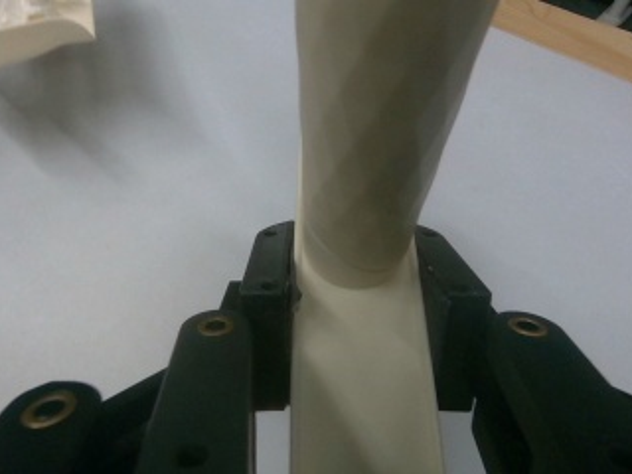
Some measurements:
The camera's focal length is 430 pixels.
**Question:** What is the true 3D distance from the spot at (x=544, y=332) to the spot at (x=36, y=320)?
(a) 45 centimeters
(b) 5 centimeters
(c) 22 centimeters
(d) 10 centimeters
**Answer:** c

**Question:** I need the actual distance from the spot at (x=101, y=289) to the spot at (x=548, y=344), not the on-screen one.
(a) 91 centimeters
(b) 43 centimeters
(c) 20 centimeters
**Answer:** c

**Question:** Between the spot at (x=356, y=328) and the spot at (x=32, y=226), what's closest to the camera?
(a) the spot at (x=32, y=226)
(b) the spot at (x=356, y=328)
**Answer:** b

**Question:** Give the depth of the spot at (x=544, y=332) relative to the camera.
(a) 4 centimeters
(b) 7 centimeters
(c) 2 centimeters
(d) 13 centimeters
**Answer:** b

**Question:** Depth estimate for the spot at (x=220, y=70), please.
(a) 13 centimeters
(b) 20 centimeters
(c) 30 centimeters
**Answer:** c

